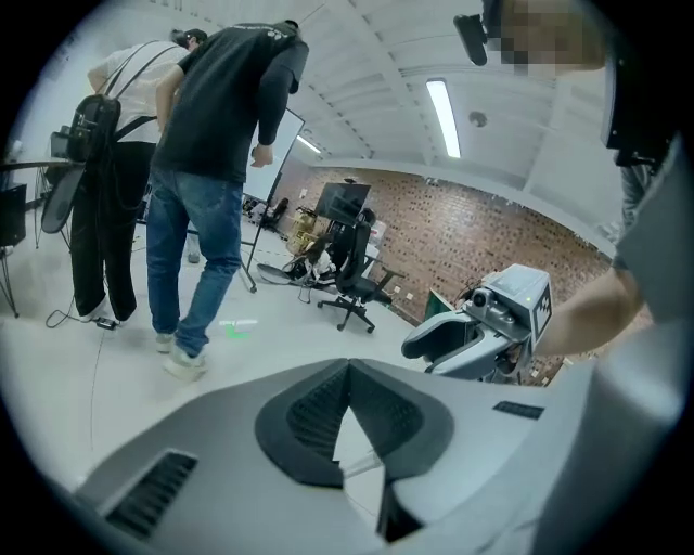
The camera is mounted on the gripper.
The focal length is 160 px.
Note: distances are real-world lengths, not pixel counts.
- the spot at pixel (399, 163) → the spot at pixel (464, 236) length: 2.67 m
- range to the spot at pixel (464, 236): 3.04 m
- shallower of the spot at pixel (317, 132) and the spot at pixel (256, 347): The spot at pixel (256, 347)
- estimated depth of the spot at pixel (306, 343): 1.57 m
